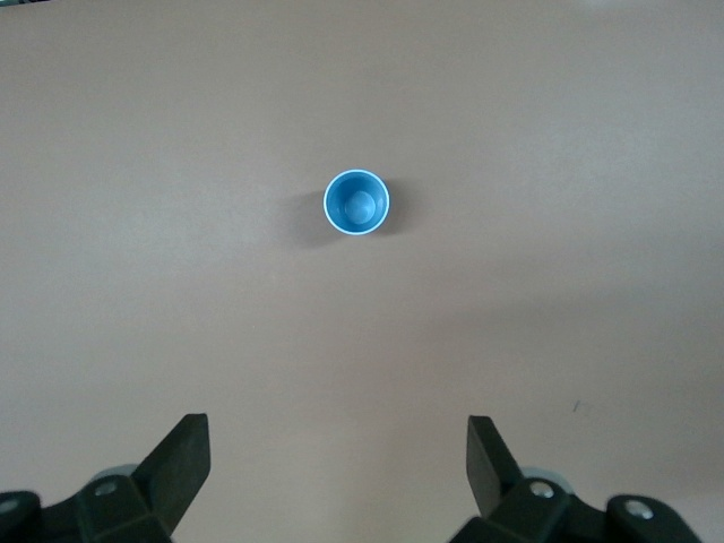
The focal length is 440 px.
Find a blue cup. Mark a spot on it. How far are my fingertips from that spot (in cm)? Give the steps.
Where the fingertips would meet: at (338, 442), depth ≈ 16.4 cm
Blue cup: at (355, 197), depth ≈ 61.2 cm
Forward = object depth − fingertip depth = 61.2 − 16.4 = 44.8 cm
Right of the fingertips ≈ -0.3 cm
Down from the fingertips ≈ -17.2 cm
Straight-line distance = √(forward² + right² + down²) = √(44.8² + (-0.3)² + (-17.2)²) = 48.0 cm
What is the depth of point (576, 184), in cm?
62.4
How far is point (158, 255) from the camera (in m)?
0.625
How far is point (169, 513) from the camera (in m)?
0.125
